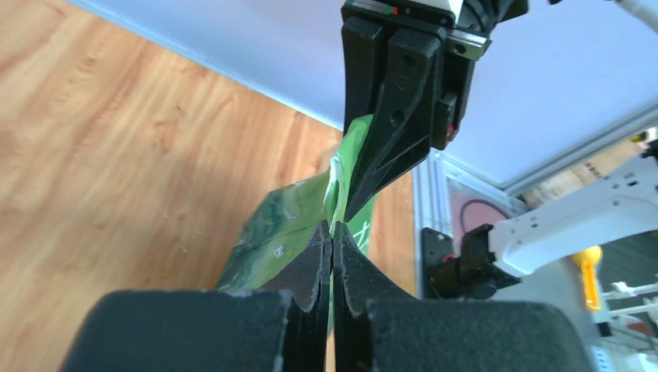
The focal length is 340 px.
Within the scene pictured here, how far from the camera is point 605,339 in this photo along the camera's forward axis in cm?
73.0

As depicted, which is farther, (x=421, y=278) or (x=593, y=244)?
(x=421, y=278)

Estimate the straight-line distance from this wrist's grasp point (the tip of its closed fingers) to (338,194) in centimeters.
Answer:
1.6

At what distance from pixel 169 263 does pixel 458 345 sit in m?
0.412

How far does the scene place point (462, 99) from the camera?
0.658 feet

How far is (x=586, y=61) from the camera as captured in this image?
0.555m

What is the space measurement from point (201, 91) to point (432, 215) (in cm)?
46.2

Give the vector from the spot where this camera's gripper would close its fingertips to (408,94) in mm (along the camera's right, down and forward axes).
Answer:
(40, -68, 27)

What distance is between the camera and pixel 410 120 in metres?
0.213

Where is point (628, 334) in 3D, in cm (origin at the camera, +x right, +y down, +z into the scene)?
(65.4, 32.5, 74.1)

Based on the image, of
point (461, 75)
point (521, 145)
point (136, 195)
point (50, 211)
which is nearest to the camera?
point (461, 75)

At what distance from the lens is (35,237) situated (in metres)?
0.333

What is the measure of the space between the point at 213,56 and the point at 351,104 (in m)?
0.499

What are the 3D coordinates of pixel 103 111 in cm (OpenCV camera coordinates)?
(-29.7, -9.9, 42.6)

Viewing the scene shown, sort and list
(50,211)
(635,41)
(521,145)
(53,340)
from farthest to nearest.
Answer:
(521,145) > (635,41) > (50,211) > (53,340)

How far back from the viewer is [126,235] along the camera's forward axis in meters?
0.373

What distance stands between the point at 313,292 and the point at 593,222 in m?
0.393

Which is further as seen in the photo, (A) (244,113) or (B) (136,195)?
(A) (244,113)

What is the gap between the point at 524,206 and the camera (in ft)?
2.744

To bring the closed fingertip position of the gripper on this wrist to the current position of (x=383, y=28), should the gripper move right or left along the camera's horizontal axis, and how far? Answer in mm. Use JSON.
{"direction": "right", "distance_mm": 27}

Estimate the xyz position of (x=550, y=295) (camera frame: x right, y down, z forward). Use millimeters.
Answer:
(459, 227, 707)

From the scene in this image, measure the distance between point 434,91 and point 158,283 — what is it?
1.142 feet

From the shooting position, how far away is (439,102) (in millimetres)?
198

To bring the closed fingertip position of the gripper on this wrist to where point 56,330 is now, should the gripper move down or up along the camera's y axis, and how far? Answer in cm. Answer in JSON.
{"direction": "down", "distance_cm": 11.4}

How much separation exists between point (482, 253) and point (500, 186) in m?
0.431

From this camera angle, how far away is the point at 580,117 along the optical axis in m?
0.647

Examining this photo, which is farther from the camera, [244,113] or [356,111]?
[244,113]
